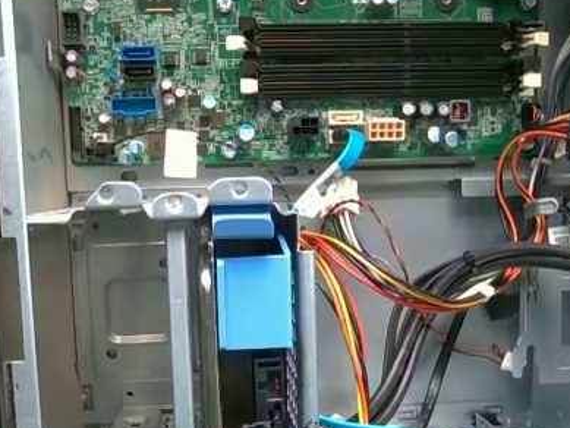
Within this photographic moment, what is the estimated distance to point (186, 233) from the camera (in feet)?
0.535

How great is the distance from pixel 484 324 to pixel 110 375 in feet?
0.704

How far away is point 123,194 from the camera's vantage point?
15.5 centimetres

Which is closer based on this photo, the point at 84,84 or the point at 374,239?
the point at 84,84

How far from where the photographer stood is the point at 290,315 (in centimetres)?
16.5

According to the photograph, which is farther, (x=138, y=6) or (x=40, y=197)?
(x=138, y=6)

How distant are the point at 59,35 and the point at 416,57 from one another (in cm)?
18.2

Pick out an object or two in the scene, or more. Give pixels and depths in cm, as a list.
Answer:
- disk (255, 299): 16.3 cm
- drive cage (197, 370): 16.9 cm

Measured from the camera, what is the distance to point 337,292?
0.834 feet

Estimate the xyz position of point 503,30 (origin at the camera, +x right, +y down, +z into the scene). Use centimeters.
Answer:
(11.2, -9.4, 31.2)

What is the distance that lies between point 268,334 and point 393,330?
13.1 cm

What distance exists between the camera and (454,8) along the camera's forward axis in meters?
0.313

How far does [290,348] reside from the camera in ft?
0.546

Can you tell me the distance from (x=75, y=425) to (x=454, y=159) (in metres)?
0.244

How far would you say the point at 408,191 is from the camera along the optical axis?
32.8cm

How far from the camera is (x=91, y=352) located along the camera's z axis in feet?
1.008

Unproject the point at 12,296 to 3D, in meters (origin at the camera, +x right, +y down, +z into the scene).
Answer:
(-0.070, 0.021, 0.144)
